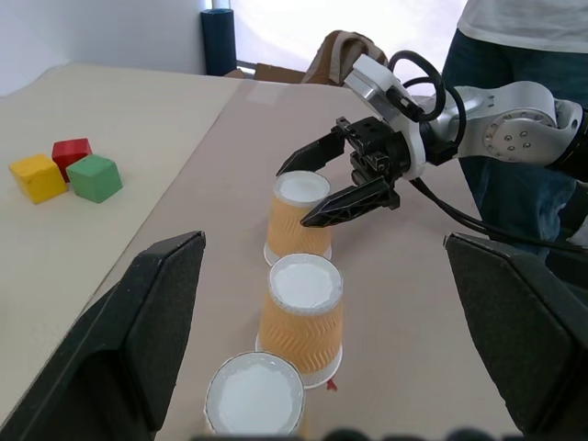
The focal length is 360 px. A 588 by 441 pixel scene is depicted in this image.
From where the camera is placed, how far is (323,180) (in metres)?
0.34

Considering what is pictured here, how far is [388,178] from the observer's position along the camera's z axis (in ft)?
1.05

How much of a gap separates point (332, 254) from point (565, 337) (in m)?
0.32

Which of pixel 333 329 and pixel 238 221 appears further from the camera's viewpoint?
pixel 238 221

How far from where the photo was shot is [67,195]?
17.66 inches

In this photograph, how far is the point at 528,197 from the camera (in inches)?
32.62

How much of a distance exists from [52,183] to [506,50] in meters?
0.91

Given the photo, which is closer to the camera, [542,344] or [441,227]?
[542,344]

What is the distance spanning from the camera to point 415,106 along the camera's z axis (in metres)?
0.30

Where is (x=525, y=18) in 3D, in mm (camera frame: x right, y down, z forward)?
(483, -424, 746)

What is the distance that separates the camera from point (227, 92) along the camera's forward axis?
0.72 meters

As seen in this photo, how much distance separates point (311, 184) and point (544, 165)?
0.23 metres

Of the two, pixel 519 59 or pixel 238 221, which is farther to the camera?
pixel 519 59

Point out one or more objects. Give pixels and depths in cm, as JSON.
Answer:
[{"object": "person", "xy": [519, 54], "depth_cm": 77.7}]

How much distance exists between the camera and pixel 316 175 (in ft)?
1.14

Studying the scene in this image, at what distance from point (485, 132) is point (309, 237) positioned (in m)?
0.19

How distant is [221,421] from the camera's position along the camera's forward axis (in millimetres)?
180

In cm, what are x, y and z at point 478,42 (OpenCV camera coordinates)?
(43.8, -42.5, 84.9)
